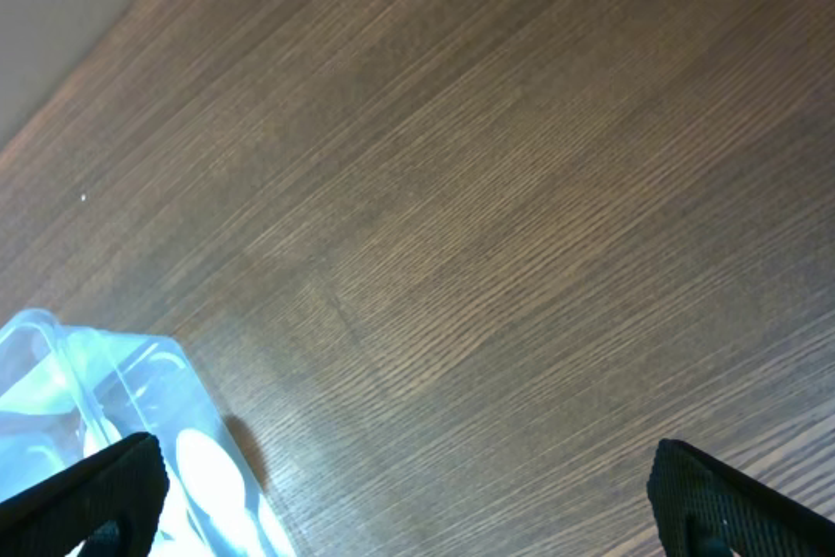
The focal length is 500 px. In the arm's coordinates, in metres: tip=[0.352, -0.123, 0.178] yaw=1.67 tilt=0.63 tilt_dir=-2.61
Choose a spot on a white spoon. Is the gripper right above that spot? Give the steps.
White spoon: at (206, 466)
Where the gripper would land: (509, 387)
Offset right in the image ≈ -0.184 m
Offset up in the image ≈ -0.054 m
Image right, in the arm's axes = (cos(yaw), sin(yaw)) = (cos(1.67), sin(1.67)) = (-0.099, 0.995)
Image up, in the arm's axes = (-sin(yaw), cos(yaw)) = (-0.995, -0.099)
Move = offset right × image right + offset up × image up = -0.184 × (-0.099, 0.995) + (-0.054) × (-0.995, -0.099) = (0.072, -0.178) m
New position = tip + move = (0.352, -0.123) + (0.072, -0.178) = (0.424, -0.301) m
Distance to move = √(0.072² + (-0.178)²) = 0.192 m
Lined up (within 0.02 m)? 0.192 ≥ 0.02, so no
